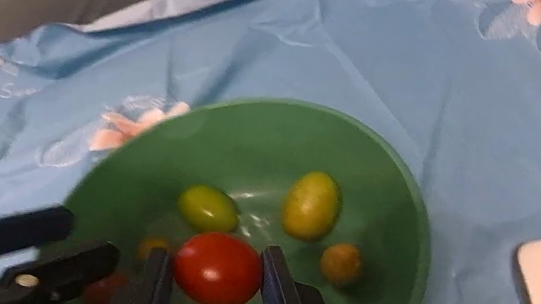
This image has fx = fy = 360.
For an observer way out past the oval tomato near x=218, y=270 and the yellow fruit near x=312, y=202, facing the camera, which would be the foreground object, the yellow fruit near x=312, y=202 or the oval tomato near x=218, y=270? the yellow fruit
If the photo were cut along a vertical line running between the oval tomato near x=218, y=270 and the yellow fruit near x=312, y=202, which piece would hold the yellow fruit near x=312, y=202, the left or right one? right
If the arm picks up the yellow fruit near x=312, y=202 and sets it down on the oval tomato near x=218, y=270, is its sideways motion in the image rightward? no
